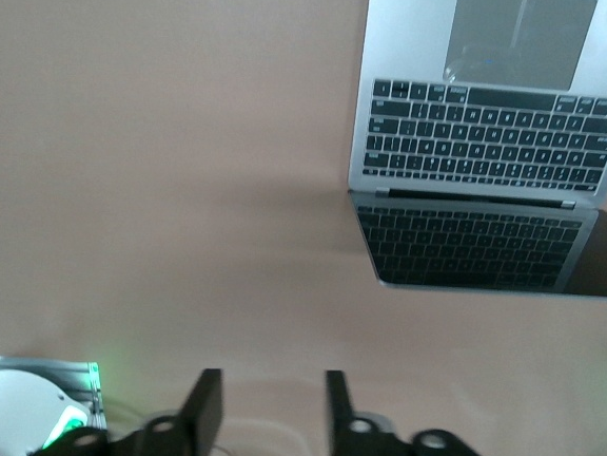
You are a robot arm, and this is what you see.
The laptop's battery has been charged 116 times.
The surface at x=292, y=34 is less than 1 m from camera, true? (Y/N)
Y.
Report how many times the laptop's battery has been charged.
The laptop's battery has been charged 116 times.
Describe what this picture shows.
An open silver laptop with black keys sits on a pale, slightly shiny surface, with two dark gripper fingers at the bottom edge and a white object with a green glow in the lower left corner.
I'd like the distance from the camera to the surface at x=410, y=404. Give it in m. Roughly is fine. Number only.
0.59
How far away from the viewer does the surface at x=358, y=243 sit, in m? Roughly is fine. Number only.
0.49
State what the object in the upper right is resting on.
An open laptop is resting on a smooth, pale brownish surface.
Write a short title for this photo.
Robot gripper facing a laptop
What's the distance to the laptop at x=486, y=138 from the camera position, in m? Roughly is fine. Number only.
0.44
